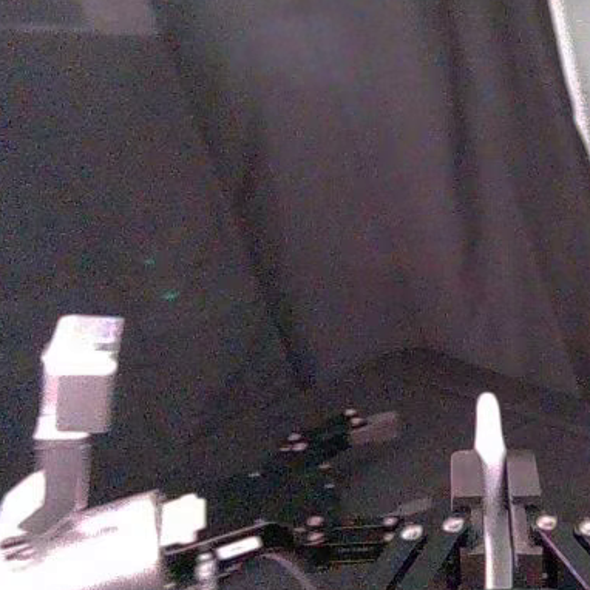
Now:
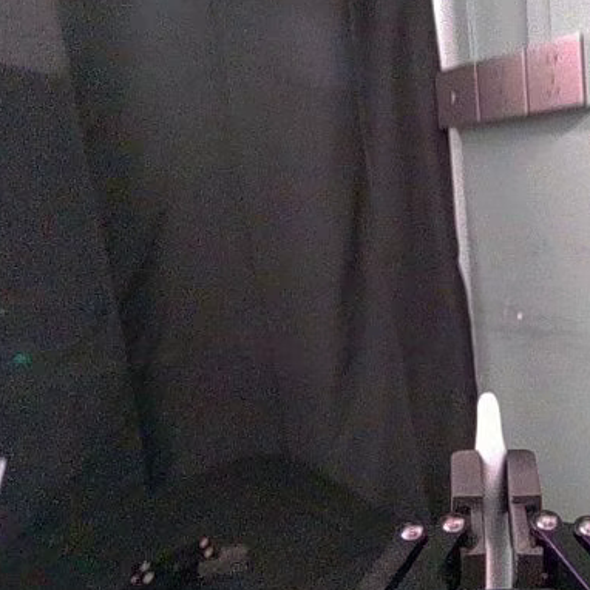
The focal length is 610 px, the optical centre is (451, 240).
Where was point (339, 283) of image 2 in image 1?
[449, 162]
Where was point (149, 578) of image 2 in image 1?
[300, 447]
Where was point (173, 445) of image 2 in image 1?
[314, 346]
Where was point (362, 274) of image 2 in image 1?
[471, 149]
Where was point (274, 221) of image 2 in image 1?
[370, 105]
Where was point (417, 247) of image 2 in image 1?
[527, 111]
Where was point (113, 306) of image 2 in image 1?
[229, 214]
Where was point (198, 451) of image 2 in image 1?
[338, 350]
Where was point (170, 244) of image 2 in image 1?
[271, 144]
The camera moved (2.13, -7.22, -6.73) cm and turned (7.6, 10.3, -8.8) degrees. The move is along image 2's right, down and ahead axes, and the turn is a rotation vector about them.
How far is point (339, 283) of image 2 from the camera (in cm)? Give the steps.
Same point in image 1: (449, 162)
Lens distortion: small
Corrected for the turn = (449, 162) rotated by (-7.6, -10.3, 8.8) degrees = (345, 235)
Parallax in y = 235 - 283 = -48 px
Pixels from centre = 235 - 240 = -5 px
Depth = (focal length * move down - pixels from centre * move ahead) / parallax = (610 * (-7.22) - (-5) * (-6.73)) / (-48) = (-4404.2 - 33.65) / (-48) = -4437.85 / (-48) = 92.5 cm
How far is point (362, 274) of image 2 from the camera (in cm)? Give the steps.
Same point in image 1: (471, 149)
Lens distortion: small
Corrected for the turn = (471, 149) rotated by (-7.6, -10.3, 8.8) degrees = (369, 226)
Parallax in y = 226 - 274 = -48 px
Pixels from centre = 226 - 240 = -14 px
Depth = (focal length * move down - pixels from centre * move ahead) / parallax = (610 * (-7.22) - (-14) * (-6.73)) / (-48) = (-4404.2 - 94.22) / (-48) = -4498.42 / (-48) = 93.7 cm
